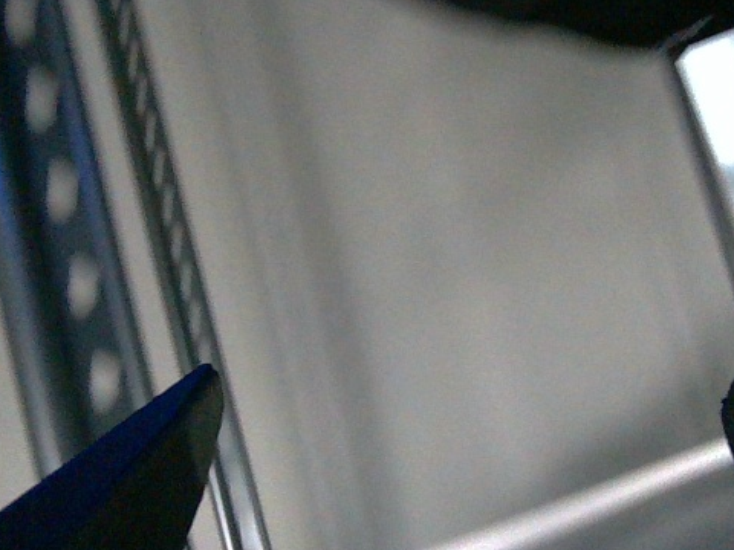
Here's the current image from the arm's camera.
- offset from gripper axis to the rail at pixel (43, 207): left by 19.2cm, down by 5.4cm
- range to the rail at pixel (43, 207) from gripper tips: 28.1cm
